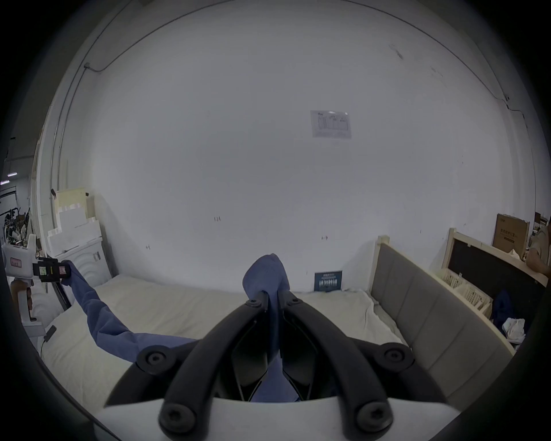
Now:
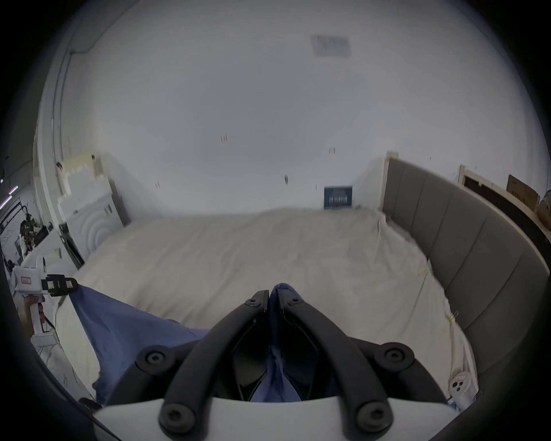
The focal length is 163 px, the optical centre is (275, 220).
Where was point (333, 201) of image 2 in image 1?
[323, 284]
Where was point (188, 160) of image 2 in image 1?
[180, 232]
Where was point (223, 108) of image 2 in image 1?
[218, 185]
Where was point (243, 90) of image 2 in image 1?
[239, 169]
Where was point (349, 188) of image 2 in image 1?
[339, 272]
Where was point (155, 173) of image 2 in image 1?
[146, 235]
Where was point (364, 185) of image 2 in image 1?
[354, 269]
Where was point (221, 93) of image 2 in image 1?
[217, 168]
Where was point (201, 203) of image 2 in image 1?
[191, 276]
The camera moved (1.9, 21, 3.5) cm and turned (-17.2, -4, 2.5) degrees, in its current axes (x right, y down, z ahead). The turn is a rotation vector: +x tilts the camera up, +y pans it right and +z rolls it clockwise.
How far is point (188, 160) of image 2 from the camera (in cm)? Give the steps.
In image 1: (180, 232)
Lens distortion: too large to triangulate
Estimated depth ~ 92.4 cm
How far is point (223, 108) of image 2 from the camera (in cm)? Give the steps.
In image 1: (218, 185)
Lens distortion: too large to triangulate
Estimated depth ~ 75.8 cm
